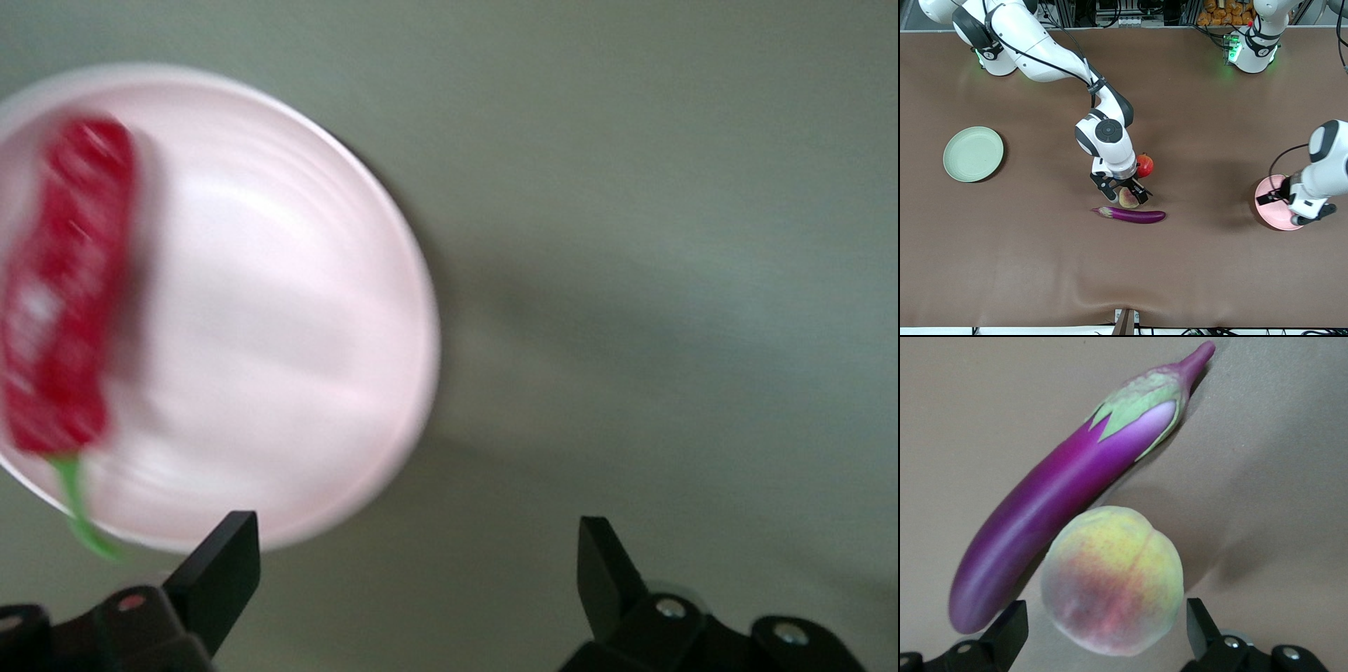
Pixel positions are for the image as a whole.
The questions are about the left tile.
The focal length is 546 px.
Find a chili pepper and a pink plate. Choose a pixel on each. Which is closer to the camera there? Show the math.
Chili pepper: at (64, 315), depth ≈ 20.1 cm
Pink plate: at (310, 321), depth ≈ 23.8 cm
Compare the depths: 20.1 < 23.8
Closer: chili pepper
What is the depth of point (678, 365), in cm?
25.7
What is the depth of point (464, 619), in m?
0.29
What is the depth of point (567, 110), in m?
0.23
